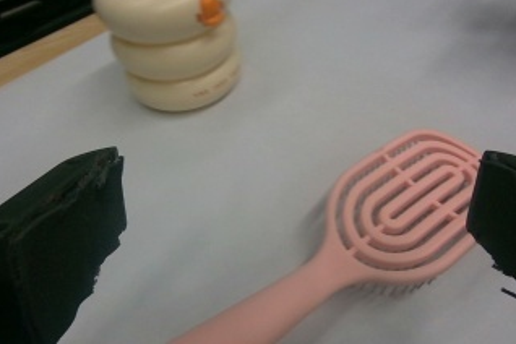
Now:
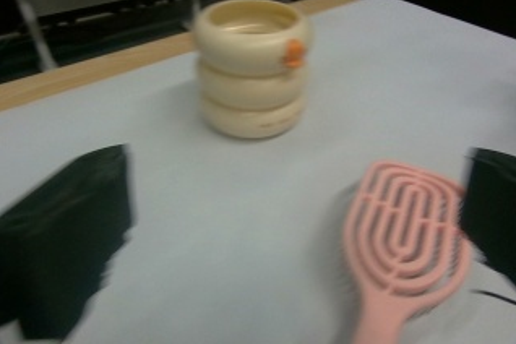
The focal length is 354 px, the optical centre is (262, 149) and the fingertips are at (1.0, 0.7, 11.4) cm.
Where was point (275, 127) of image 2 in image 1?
[211, 93]
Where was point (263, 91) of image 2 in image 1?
[189, 56]
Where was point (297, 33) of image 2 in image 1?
out of view
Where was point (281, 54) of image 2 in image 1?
[196, 11]
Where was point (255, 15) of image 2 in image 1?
out of view
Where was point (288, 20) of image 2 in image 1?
out of view
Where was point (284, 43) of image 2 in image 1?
out of view
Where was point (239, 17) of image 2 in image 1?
out of view
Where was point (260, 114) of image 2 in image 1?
[192, 82]
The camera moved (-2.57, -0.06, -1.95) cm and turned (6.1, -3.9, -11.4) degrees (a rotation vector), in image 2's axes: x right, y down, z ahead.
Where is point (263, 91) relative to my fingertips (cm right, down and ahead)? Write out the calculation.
Same point in image 1: (189, 56)
Lens distortion: small
With the camera's turn undone = (189, 56) rotated by (-6.1, 3.9, 11.4) degrees = (230, 86)
Parallax in x = 230 - 263 = -33 px
Pixels from centre = 230 - 262 = -32 px
Depth = (focal length · move right - pixels from centre · move ahead) / parallax = (354 · (-2.57) - (-32) · (-1.95)) / (-33) = (-909.78 - 62.4) / (-33) = -972.18 / (-33) = 29.5 cm
Right of the camera = (x - centre x) · depth / focal length = (263 - 262) · 29.5 / 354 = 0.1 cm
Down from the camera = (y - centre y) · depth / focal length = (91 - 149) · 29.5 / 354 = -4.8 cm
From the fingertips = (right, down, depth) - fingertips = (0.1, -4.8, 29.5) - (1.0, 0.7, 11.4) = (-0.9, -5.5, 18.1) cm
Would closing now pinch that exact spot? no
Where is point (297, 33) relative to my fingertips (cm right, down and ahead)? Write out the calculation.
Same point in image 1: out of view, so can't triangulate
Depth by eye ≈ 28.0 cm
Right of the camera = (x - centre x) · depth / focal length = (297 - 262) · 28.0 / 354 = 2.8 cm
Down from the camera = (y - centre y) · depth / focal length = (33 - 149) · 28.0 / 354 = -9.2 cm
From the fingertips = (right, down, depth) - fingertips = (2.8, -9.2, 28.0) - (1.0, 0.7, 11.4) = (1.8, -9.9, 16.6) cm
Would closing now pinch that exact spot? no
